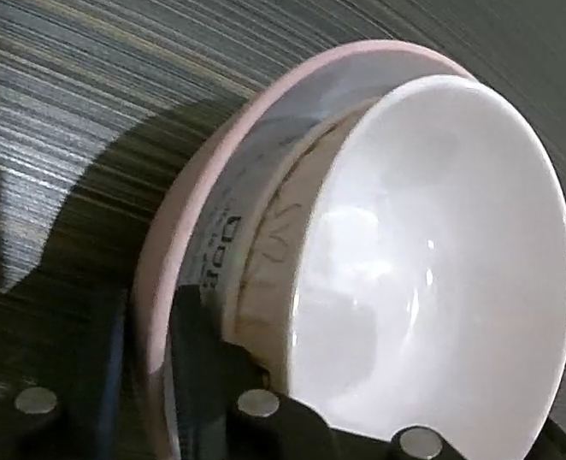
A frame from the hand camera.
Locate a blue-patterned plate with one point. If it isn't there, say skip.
skip
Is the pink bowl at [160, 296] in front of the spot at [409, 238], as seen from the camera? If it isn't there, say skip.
Yep
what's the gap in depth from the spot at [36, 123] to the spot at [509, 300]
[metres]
0.055 metres
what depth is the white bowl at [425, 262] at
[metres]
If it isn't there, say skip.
0.209 metres
